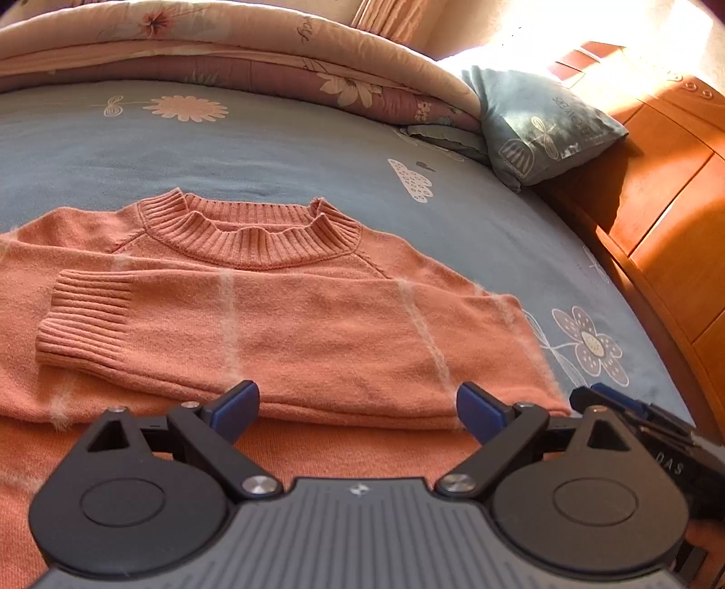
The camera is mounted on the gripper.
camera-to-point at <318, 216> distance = 292 millimeters
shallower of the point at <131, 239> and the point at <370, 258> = the point at <131, 239>
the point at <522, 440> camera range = 74 millimeters
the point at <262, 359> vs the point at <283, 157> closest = the point at <262, 359>
